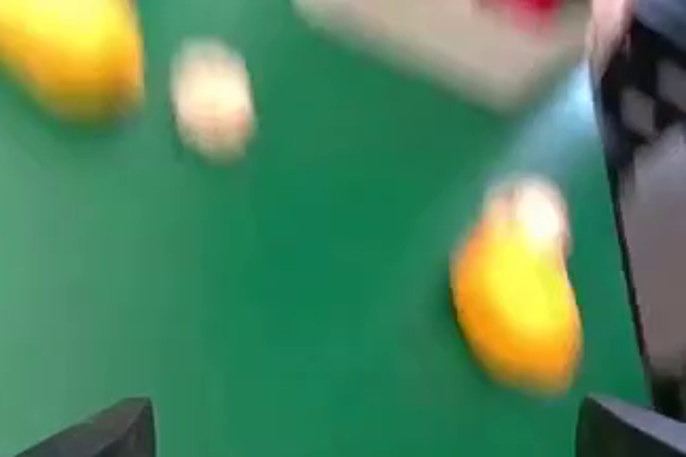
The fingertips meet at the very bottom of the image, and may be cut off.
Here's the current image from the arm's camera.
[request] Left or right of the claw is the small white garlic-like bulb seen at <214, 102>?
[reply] Left
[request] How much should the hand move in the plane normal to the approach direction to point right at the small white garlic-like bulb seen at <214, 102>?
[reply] Left: 5.0 cm, up: 4.3 cm
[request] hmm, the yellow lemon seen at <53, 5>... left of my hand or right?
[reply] Left
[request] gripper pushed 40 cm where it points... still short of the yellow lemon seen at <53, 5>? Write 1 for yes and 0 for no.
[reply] 0
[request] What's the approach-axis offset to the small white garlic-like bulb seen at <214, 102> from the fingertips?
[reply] 22.6 cm
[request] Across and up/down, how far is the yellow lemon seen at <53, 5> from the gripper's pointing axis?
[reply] Left: 10.7 cm, up: 8.0 cm
